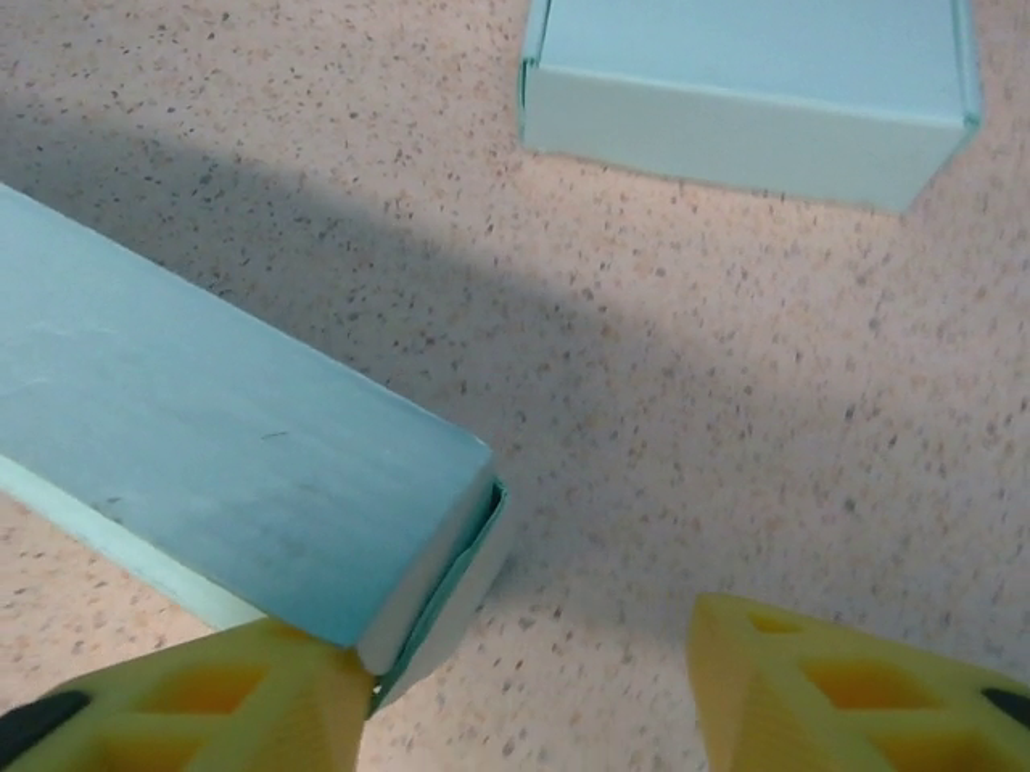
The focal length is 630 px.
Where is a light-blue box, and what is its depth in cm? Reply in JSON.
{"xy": [824, 100], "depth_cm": 20.4}
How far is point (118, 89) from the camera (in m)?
0.256
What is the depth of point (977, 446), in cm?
20.9
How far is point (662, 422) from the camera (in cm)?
21.1
